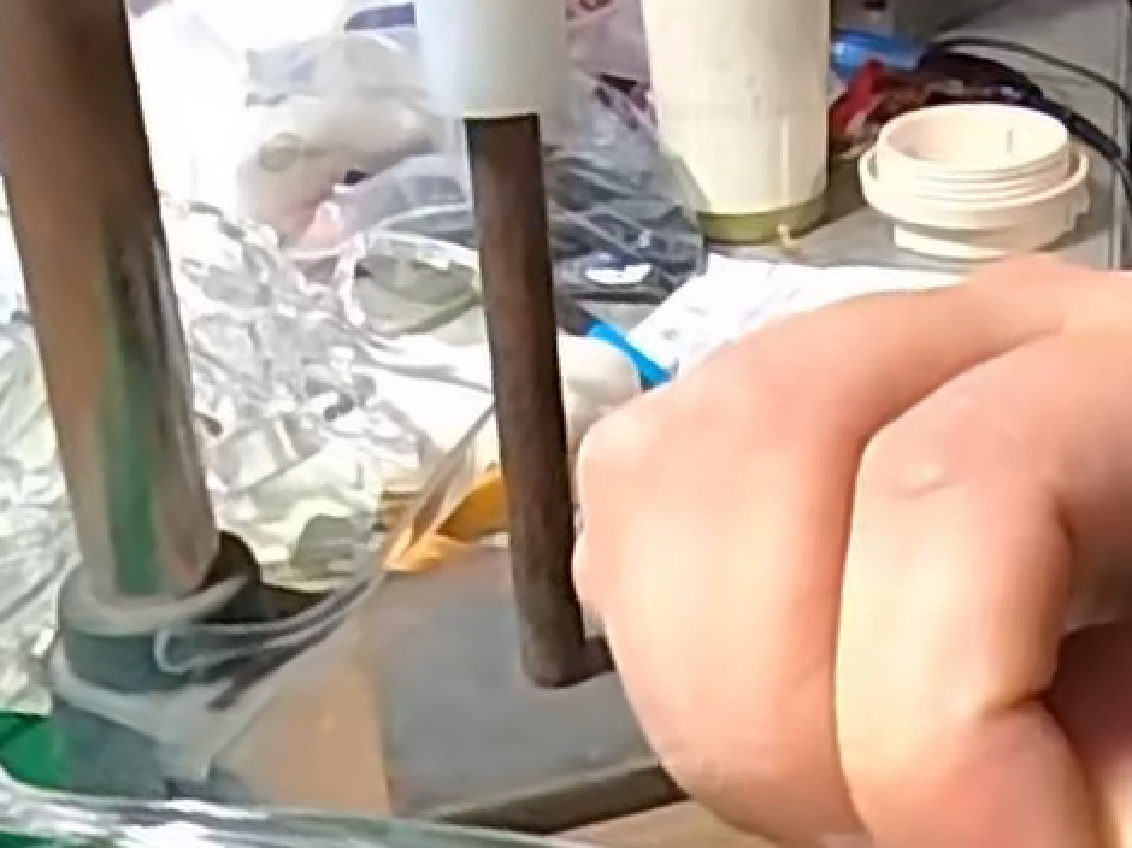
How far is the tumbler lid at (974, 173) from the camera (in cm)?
66.1
